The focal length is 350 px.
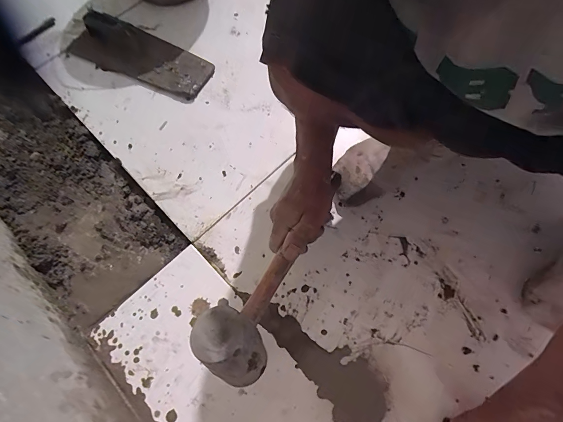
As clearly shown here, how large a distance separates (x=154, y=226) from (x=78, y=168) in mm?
181

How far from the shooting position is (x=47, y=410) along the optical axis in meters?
0.312

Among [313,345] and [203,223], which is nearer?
[313,345]

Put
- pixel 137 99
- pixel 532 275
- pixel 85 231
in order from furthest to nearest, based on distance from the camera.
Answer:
pixel 137 99, pixel 85 231, pixel 532 275

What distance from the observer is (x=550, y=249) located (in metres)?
0.507

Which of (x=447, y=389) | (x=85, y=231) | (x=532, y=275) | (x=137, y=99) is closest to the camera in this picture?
(x=447, y=389)

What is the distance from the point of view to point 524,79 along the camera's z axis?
0.664 feet

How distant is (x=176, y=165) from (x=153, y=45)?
274 millimetres

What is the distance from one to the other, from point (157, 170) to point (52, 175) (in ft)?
0.616

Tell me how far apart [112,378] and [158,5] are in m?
0.692

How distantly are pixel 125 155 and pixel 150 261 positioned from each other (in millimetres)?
187

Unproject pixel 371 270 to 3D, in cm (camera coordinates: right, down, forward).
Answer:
(13.0, 8.6, 50.4)

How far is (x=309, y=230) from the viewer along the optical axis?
414mm

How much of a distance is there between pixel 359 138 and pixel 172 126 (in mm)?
323

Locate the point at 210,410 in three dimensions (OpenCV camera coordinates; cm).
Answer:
(-9.1, 25.5, 44.2)

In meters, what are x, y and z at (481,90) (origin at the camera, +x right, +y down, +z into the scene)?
(0.127, -0.077, 0.222)

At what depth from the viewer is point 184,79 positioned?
0.623m

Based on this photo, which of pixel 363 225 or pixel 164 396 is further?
pixel 363 225

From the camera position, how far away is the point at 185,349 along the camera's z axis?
47.0cm

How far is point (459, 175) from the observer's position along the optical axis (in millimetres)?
557

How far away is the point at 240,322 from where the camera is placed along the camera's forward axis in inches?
13.14

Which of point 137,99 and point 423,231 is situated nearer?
point 423,231

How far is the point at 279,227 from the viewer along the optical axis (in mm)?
419
